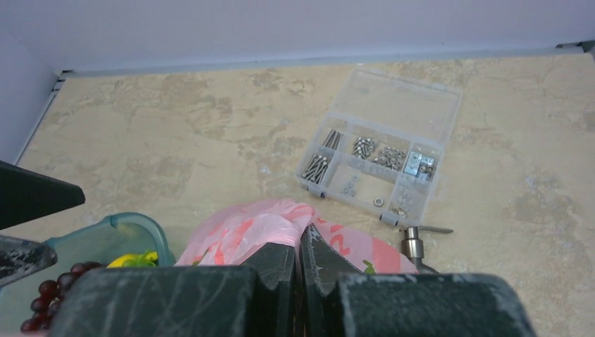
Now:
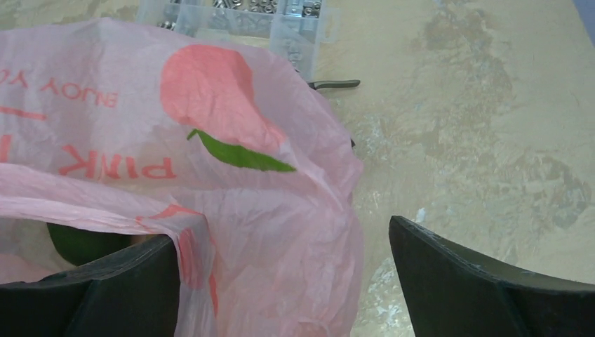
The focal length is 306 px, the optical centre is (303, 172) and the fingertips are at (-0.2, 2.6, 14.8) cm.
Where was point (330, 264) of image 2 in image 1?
out of view
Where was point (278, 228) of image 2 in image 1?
out of view
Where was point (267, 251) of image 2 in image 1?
out of view
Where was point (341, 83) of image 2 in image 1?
[438, 230]
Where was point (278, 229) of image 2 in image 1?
out of view
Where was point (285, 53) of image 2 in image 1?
[400, 196]
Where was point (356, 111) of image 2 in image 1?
[448, 255]
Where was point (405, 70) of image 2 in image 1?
[494, 231]
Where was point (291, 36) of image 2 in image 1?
[406, 185]
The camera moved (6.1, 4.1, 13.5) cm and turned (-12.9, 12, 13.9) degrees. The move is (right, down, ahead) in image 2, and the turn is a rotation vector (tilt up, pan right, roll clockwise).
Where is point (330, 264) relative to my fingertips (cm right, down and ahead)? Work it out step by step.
Same point in image 1: out of view, so can't triangulate
Depth by eye ≈ 15.2 cm
Right of the camera = (x - centre x) * depth / focal length = (330 - 303) * 15.2 / 306 = 1.3 cm
Down from the camera = (y - centre y) * depth / focal length = (264 - 172) * 15.2 / 306 = 4.6 cm
Offset = (right, down, depth) - fingertips = (1.3, 4.6, 15.2) - (-0.2, 2.6, 14.8) = (1.5, 2.0, 0.4) cm
Between the fingers? maybe
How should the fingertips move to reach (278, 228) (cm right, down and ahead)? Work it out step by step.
Same point in image 1: out of view, so can't triangulate
Depth by eye ≈ 15.4 cm
Right of the camera = (x - centre x) * depth / focal length = (278 - 303) * 15.4 / 306 = -1.3 cm
Down from the camera = (y - centre y) * depth / focal length = (228 - 172) * 15.4 / 306 = 2.8 cm
Offset = (right, down, depth) - fingertips = (-1.3, 2.8, 15.4) - (-0.2, 2.6, 14.8) = (-1.1, 0.2, 0.6) cm
Between the fingers? yes
